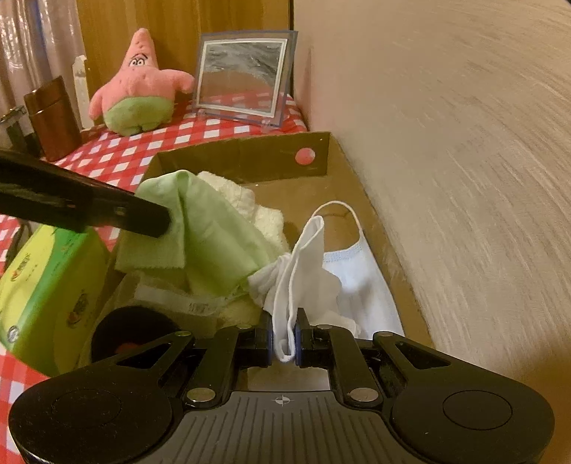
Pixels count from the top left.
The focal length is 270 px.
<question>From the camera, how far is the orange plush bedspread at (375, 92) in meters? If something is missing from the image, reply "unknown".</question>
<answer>unknown</answer>
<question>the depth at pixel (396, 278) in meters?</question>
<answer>Around 0.184 m.</answer>
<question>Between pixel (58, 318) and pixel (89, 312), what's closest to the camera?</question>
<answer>Pixel (58, 318).</answer>
